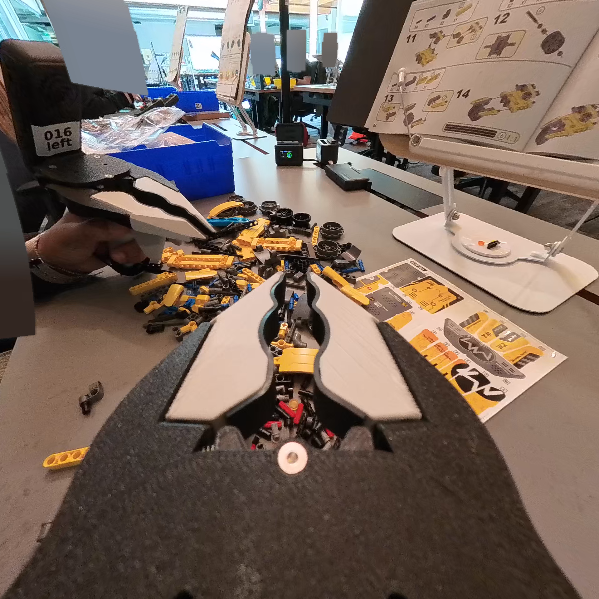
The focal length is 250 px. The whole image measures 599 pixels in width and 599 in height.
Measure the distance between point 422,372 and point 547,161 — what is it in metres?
0.258

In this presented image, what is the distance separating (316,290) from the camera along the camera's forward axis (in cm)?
11.9

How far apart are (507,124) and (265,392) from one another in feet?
1.042

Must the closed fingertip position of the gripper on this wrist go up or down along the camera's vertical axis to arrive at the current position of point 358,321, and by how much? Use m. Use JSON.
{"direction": "down", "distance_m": 0.023}

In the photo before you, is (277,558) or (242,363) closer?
(277,558)

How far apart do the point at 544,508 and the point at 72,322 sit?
1.412 ft

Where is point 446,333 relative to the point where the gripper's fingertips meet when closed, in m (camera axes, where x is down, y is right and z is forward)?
(0.050, 0.152, 0.107)

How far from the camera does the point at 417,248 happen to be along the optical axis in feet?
1.221

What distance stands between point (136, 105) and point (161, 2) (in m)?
4.975

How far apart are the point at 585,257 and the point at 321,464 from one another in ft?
1.686

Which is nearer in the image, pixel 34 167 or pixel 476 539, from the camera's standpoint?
pixel 476 539

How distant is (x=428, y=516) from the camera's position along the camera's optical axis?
0.044 meters

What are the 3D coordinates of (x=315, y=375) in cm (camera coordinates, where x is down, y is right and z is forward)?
(2.3, 0.5, 7.5)

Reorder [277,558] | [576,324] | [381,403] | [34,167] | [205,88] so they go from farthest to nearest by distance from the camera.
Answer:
[205,88] → [576,324] → [34,167] → [381,403] → [277,558]

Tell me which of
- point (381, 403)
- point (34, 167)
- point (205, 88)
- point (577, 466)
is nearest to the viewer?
point (381, 403)

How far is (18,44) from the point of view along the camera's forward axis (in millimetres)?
174

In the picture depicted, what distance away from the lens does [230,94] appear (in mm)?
1102

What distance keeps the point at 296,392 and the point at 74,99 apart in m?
0.313

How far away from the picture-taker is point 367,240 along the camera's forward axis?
399 mm

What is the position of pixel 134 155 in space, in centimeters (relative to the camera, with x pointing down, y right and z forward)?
(-24.1, -27.7, 42.2)

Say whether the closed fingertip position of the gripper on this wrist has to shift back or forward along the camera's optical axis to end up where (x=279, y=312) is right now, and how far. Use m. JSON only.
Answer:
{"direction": "forward", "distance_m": 0.124}

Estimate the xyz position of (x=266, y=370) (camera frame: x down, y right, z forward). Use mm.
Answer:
(22, -10, 76)

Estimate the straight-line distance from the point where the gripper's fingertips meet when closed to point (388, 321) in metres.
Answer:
0.158

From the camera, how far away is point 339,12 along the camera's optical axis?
15.759 ft

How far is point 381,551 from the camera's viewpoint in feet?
0.133

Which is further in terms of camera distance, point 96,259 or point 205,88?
point 205,88

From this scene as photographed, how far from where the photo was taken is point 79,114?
227mm
